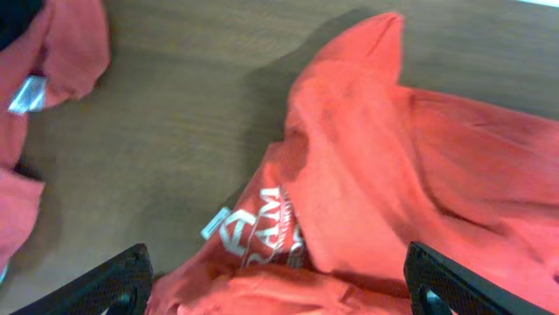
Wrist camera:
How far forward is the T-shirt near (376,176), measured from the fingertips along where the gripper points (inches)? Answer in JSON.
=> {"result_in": 6.6}
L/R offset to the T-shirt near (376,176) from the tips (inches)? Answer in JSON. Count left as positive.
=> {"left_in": -3.6}
